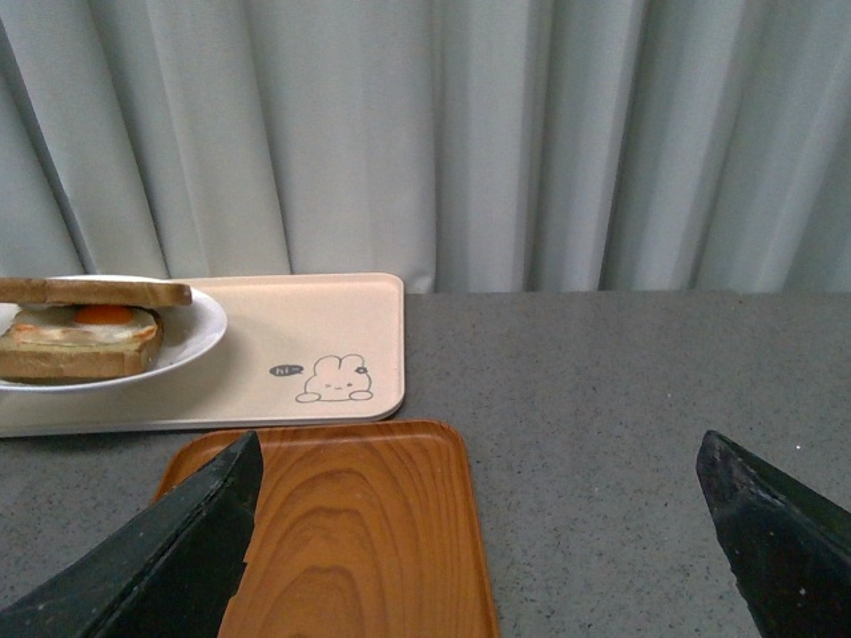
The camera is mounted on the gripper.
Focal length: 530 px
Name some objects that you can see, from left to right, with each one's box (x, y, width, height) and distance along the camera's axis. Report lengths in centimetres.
1. white plate: [0, 275, 227, 118]; 51.7 cm
2. egg sandwich: [0, 278, 191, 106]; 43.9 cm
3. beige rectangular tray: [0, 274, 404, 163]; 54.5 cm
4. gray curtain: [0, 0, 851, 292]; 59.2 cm
5. brown wooden tray: [156, 421, 343, 217]; 35.3 cm

